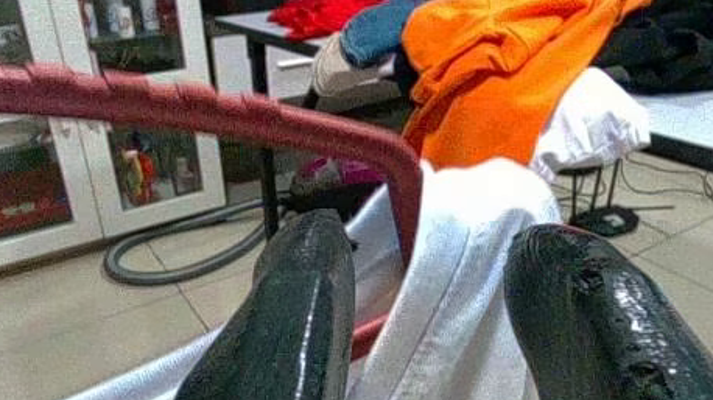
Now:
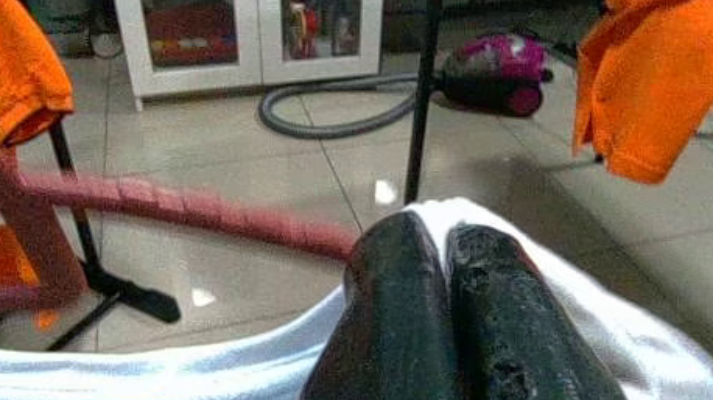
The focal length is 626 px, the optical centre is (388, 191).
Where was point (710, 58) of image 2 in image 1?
[512, 129]
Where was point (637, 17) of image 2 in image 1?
[442, 105]
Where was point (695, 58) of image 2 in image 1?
[499, 131]
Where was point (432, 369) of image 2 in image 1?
on the gripper
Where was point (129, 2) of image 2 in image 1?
out of view
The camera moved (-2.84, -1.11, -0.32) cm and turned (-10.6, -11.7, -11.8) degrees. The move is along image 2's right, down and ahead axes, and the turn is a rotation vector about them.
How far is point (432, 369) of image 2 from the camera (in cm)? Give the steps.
Same point in image 1: it moves with the camera, so can't triangulate
Estimated depth ≈ 6.0 cm
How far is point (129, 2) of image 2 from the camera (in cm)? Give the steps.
Same point in image 1: out of view, so can't triangulate
Estimated depth ≈ 155.4 cm
